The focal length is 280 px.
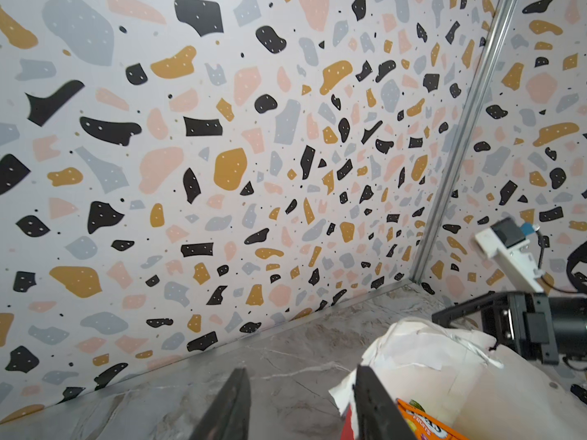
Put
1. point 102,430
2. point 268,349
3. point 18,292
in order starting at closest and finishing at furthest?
point 18,292
point 102,430
point 268,349

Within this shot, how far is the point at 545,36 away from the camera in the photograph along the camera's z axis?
59.4cm

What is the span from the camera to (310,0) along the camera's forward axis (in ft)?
1.37

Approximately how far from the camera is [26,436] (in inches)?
14.97

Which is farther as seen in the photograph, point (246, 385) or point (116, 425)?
point (116, 425)

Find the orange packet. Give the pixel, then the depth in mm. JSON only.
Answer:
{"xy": [442, 434], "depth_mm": 278}

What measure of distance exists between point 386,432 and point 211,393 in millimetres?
483

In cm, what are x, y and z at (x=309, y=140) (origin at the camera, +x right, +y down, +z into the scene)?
(3.0, -13.4, 50.8)

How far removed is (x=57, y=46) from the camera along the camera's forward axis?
301 mm

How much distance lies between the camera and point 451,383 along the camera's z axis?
0.30 m

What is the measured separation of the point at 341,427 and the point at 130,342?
14.54 inches

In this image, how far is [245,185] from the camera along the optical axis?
0.47m

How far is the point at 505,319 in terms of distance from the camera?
276mm

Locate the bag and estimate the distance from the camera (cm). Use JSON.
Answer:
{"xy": [470, 390], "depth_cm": 29.0}

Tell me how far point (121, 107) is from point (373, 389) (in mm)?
394

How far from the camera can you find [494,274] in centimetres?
71.1

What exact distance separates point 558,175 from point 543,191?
4.2 cm

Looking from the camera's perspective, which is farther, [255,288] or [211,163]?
[255,288]

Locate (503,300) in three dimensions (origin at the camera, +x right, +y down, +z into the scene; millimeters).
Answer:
(224, 79, 284)
